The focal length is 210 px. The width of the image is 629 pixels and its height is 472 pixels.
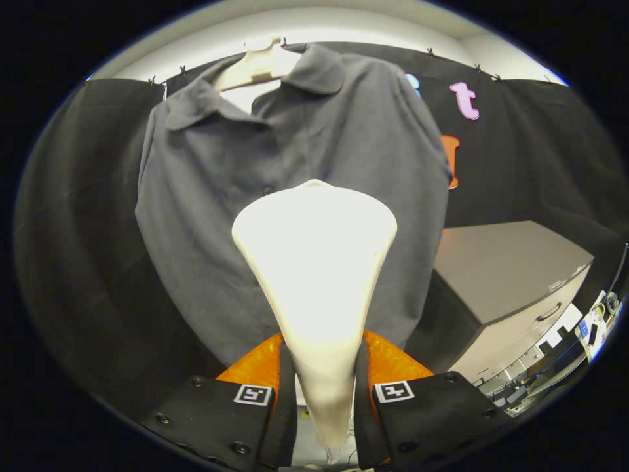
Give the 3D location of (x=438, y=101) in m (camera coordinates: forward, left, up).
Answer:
(0.716, -0.626, 0.805)

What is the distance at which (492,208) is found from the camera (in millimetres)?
955

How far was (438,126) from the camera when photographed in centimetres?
78.9

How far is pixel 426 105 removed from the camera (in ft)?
2.40

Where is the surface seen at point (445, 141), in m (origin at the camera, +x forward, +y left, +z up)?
(0.823, -0.664, 0.568)

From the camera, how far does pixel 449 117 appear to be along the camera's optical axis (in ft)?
2.48

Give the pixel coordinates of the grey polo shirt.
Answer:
(292, 163)

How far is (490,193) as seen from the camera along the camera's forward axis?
91.5cm

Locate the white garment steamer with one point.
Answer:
(316,262)

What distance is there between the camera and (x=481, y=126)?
74.0cm

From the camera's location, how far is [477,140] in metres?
0.79

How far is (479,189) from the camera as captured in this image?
92.0 centimetres

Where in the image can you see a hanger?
(257, 62)
